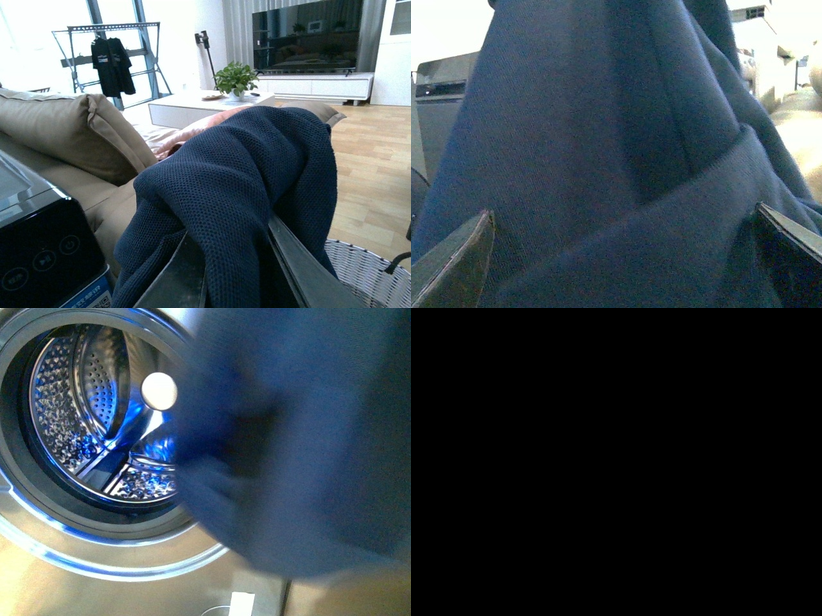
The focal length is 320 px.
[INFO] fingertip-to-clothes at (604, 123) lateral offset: left by 2 millimetres
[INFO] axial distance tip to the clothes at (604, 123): 28 millimetres
